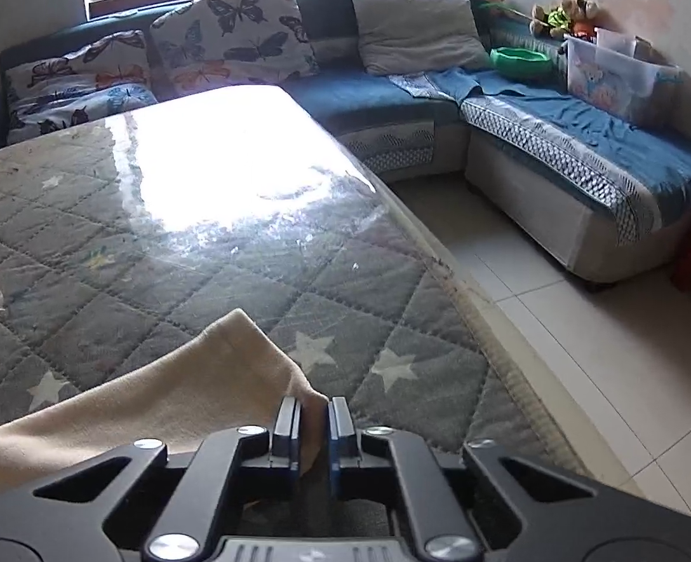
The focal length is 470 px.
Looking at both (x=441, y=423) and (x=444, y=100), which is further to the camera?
(x=444, y=100)

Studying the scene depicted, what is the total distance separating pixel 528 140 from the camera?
130.7 cm

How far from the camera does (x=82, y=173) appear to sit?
1.209 feet

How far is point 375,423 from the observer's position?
0.573ft

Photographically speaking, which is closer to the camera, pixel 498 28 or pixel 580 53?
pixel 580 53

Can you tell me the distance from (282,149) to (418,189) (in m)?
1.390

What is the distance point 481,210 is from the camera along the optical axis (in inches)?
63.17

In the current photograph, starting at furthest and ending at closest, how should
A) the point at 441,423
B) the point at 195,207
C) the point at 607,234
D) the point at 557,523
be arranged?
the point at 607,234 → the point at 195,207 → the point at 441,423 → the point at 557,523

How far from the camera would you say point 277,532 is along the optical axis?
0.401 feet

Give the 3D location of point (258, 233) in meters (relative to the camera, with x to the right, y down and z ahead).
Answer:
(-0.052, -0.029, 0.280)

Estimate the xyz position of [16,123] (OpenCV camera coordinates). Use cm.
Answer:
(-120.5, -60.1, 135.5)

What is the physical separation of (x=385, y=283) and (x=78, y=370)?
160mm

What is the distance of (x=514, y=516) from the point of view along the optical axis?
0.202 ft

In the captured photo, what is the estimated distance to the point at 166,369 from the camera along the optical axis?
0.160 metres

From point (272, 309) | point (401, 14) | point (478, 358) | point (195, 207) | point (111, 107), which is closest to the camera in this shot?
point (478, 358)

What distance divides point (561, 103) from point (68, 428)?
1758 mm

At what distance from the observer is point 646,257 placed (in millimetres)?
1209

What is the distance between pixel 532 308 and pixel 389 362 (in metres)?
1.126

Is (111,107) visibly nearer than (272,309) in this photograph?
No

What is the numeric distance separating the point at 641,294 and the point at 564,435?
137.3 cm

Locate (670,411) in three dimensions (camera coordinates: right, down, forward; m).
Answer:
(0.811, 0.309, 0.922)

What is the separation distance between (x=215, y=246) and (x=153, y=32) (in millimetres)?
1774

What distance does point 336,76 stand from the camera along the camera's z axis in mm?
1777
